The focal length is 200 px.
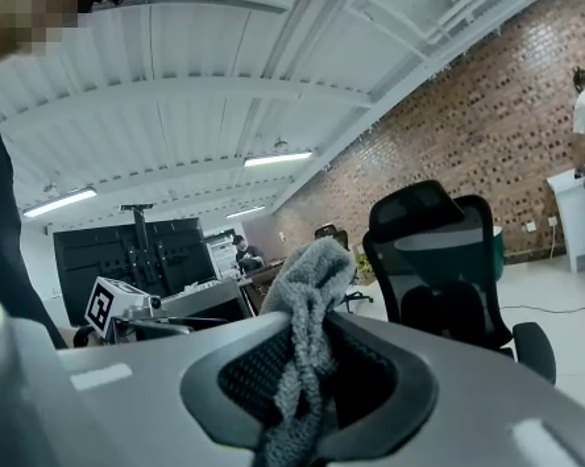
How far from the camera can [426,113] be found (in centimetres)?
191.9

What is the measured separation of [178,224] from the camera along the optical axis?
1675 millimetres

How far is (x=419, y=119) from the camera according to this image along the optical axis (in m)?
2.022

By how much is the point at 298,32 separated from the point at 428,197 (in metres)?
1.892

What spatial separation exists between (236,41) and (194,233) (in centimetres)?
173.9

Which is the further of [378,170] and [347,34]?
[378,170]

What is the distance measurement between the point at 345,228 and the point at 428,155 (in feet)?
7.239

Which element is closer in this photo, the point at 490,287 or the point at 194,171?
the point at 490,287

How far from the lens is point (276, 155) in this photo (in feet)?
9.622

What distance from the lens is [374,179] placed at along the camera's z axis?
9.853 feet

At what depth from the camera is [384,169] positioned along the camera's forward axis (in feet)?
9.129

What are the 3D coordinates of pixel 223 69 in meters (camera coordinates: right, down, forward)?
(-0.715, -1.544, 1.516)

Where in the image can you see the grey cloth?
(312, 278)

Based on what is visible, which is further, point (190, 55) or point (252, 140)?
point (252, 140)

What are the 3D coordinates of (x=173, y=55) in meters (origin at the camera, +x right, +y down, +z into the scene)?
(-1.065, -1.440, 1.190)

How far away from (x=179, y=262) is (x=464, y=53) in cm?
359.2

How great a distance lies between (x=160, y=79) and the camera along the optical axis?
134.8 centimetres

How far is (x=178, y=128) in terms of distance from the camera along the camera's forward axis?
2138 millimetres
